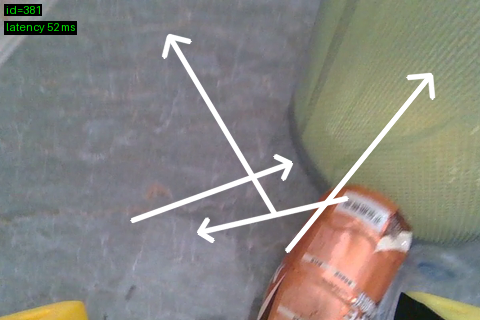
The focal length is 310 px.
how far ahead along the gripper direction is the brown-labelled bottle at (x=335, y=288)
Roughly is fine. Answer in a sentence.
It's 58 mm.
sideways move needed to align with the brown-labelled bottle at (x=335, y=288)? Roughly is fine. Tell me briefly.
Close to 50 mm to the right.
